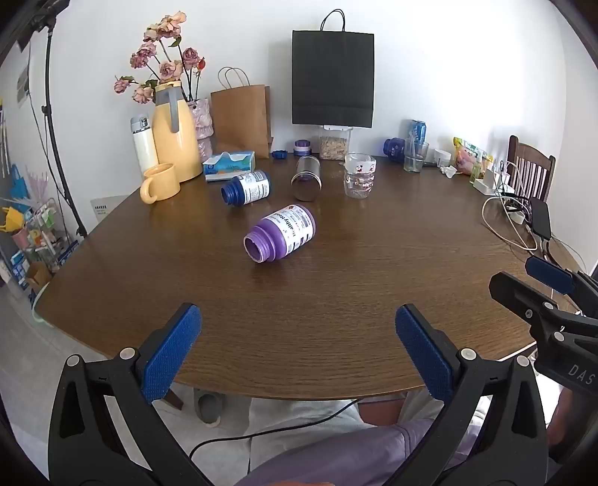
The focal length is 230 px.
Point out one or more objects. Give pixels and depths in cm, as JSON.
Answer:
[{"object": "brown table", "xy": [336, 299], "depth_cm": 28.1}, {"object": "purple bottle", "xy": [282, 234], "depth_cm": 30.7}, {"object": "blue bottle", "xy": [247, 188], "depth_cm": 44.3}, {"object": "yellow mug", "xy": [161, 183], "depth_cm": 49.7}, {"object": "steel cup", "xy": [307, 178], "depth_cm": 46.1}]

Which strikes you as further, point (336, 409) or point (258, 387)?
point (336, 409)

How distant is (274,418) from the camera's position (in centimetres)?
26.2

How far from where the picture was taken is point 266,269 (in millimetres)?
326

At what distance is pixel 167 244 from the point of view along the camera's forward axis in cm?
37.3

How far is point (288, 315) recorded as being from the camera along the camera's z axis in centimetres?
26.3

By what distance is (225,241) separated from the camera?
0.378 metres

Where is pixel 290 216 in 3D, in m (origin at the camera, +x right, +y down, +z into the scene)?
(-0.010, -0.031, 0.324)

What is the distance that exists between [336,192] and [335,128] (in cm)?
26.5

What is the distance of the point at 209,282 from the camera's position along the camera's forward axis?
0.997 feet

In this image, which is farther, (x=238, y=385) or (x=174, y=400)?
(x=174, y=400)

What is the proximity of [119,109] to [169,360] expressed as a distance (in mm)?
1157

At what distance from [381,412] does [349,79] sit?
2.765 ft

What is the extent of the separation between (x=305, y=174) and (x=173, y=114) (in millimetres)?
385

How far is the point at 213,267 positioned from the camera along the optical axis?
1.079 ft

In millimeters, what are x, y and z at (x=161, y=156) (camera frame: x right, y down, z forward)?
(-390, -237, 546)

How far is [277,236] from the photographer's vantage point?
12.00 inches
